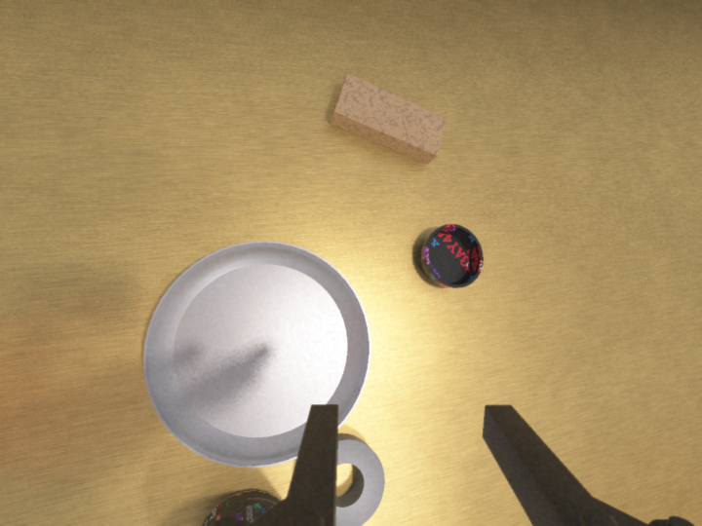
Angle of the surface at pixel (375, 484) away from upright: 90 degrees
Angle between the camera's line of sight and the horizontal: 72 degrees
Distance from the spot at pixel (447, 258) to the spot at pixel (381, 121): 6 in
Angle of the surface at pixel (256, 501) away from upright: 0 degrees
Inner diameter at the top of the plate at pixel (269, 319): 7 in
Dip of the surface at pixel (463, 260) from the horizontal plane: 3 degrees
